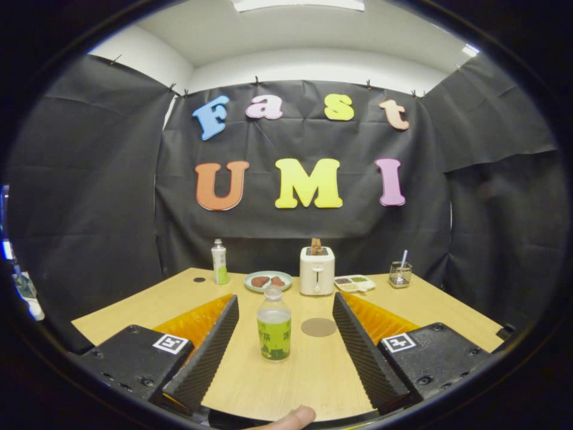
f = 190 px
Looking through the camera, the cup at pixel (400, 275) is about 622 millimeters away.
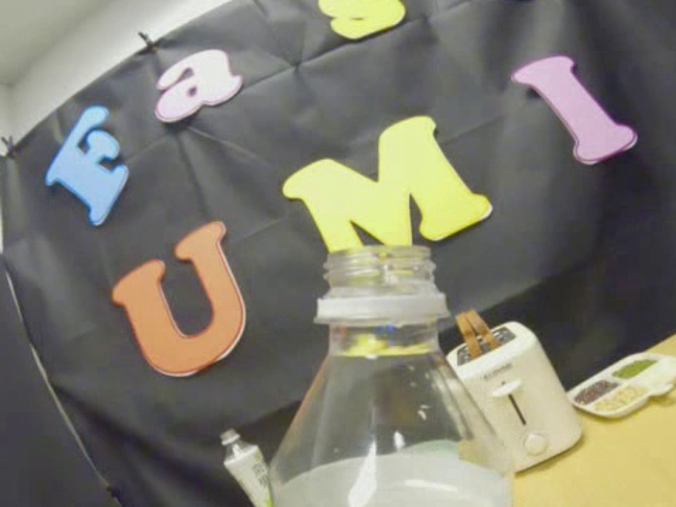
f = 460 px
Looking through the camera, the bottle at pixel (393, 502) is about 79 millimeters away.
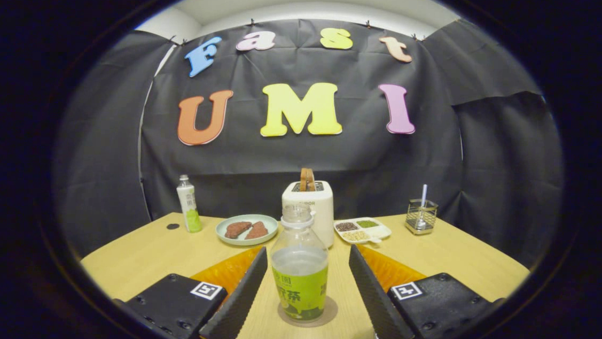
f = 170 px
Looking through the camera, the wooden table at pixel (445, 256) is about 229 millimeters away.
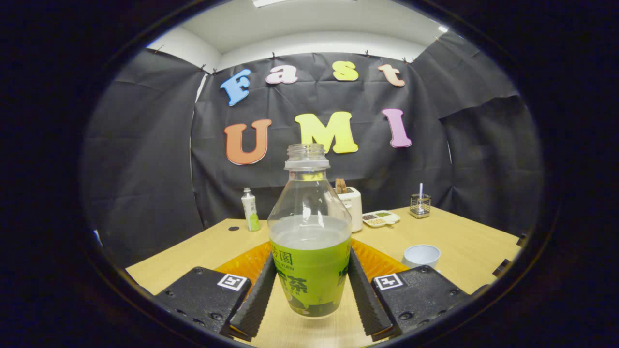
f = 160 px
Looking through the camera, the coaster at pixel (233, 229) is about 600 millimeters away.
